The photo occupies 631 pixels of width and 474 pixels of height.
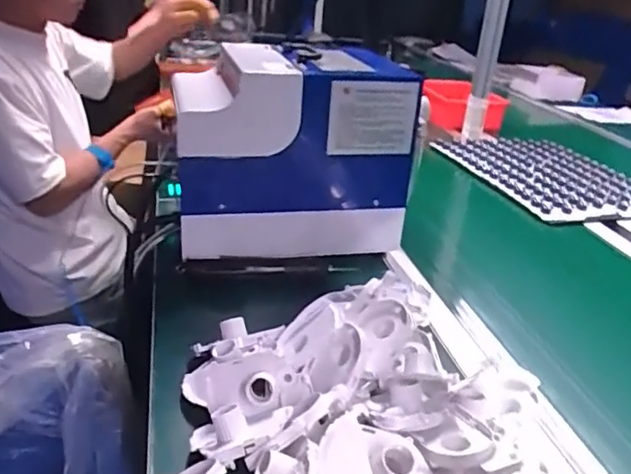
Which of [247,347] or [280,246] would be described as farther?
[280,246]

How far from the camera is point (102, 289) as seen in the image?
1.11 m

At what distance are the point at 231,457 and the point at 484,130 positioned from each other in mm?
1195

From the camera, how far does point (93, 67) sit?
1159mm

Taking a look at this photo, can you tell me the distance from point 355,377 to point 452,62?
2.12 meters

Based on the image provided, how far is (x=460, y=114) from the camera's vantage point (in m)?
1.48

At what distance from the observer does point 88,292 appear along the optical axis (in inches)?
43.80

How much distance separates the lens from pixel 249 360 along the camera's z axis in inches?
22.35

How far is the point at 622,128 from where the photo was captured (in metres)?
1.78

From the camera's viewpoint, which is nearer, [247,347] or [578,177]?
[247,347]

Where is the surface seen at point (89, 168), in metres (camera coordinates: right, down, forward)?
(-0.409, -0.124, 1.053)

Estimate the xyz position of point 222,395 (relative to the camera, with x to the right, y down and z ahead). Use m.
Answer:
(-0.090, 0.154, 0.565)

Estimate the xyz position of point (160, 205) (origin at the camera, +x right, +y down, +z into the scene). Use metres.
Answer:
(-0.282, -0.057, 1.055)

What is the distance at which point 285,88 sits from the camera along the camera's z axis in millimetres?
702

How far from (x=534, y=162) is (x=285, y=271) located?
0.75 metres

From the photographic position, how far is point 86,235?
108.8 centimetres

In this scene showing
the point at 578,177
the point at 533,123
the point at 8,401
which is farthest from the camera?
the point at 533,123

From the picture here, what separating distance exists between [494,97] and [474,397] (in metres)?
1.07

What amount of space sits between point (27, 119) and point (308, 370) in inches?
25.11

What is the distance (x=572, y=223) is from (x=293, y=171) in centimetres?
58.1

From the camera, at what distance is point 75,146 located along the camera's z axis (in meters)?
1.02

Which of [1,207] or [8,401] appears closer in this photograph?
[8,401]

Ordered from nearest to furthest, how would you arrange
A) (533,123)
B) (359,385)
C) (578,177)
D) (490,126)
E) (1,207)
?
(359,385)
(1,207)
(578,177)
(490,126)
(533,123)
